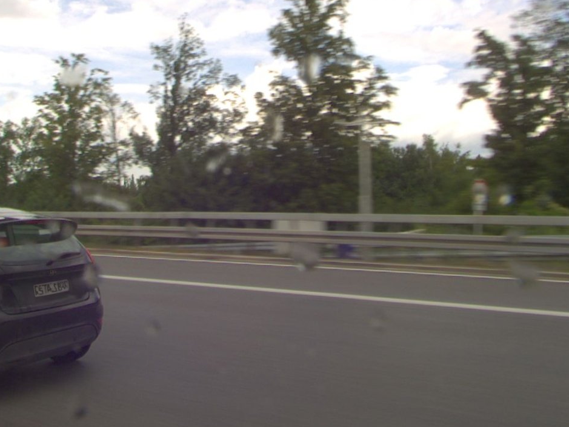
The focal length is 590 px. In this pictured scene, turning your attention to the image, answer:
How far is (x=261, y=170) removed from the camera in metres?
30.6

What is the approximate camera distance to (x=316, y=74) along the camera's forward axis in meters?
34.8

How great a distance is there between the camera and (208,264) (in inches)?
565

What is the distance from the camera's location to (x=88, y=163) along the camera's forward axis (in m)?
39.3

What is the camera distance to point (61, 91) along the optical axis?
125 feet

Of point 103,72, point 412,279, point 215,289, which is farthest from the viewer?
point 103,72

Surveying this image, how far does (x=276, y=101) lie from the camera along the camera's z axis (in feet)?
107

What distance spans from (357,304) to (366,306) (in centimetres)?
28

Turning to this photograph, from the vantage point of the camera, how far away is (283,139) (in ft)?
101

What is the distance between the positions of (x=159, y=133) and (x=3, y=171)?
508 inches

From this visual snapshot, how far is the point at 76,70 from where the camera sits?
3838 cm

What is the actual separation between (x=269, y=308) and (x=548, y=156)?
73.3 feet

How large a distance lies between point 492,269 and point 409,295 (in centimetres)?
445

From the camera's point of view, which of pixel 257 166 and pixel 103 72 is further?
pixel 103 72

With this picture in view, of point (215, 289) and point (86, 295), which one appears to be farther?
point (215, 289)

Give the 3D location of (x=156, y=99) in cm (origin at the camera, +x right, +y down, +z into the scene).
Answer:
(-939, -800, 4227)

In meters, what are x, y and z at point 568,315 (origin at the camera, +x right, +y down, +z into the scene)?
(3.69, 1.28, 8.33)

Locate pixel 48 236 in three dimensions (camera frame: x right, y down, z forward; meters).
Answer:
(-1.57, 0.15, 3.81)

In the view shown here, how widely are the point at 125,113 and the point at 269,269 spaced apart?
3070 centimetres

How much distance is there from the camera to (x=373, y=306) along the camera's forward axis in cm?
881

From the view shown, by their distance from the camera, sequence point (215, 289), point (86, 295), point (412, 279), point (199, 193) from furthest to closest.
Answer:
point (199, 193) > point (412, 279) > point (215, 289) > point (86, 295)

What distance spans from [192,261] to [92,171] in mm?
26352

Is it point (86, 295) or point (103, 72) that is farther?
point (103, 72)
